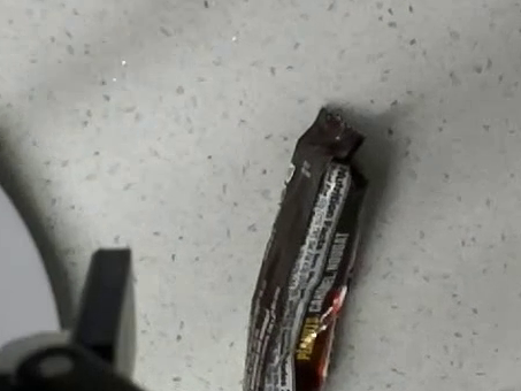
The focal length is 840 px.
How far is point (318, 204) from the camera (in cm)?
29.8
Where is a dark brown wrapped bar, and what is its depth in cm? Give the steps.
Location: (304, 285)
Opposite edges: (263, 264), (348, 286)
Apparent size = √((348 - 263)² + (286 - 264)²) = 88 px
Real size ≈ 3.4 cm
Depth = focal length · real size / apparent size = 840 · 3.4 / 88 = 32.5 cm
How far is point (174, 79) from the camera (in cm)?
31.3
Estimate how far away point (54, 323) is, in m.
0.325
